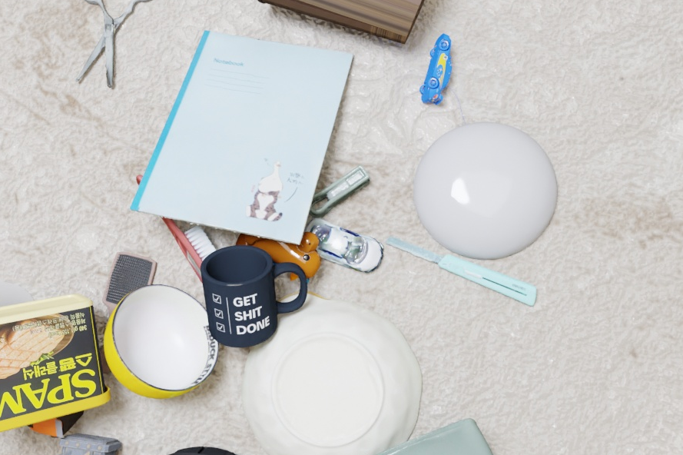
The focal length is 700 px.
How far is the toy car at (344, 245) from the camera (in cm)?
75.4
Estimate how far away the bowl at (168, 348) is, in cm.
73.0
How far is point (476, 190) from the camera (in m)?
0.713
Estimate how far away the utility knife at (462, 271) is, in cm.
74.2
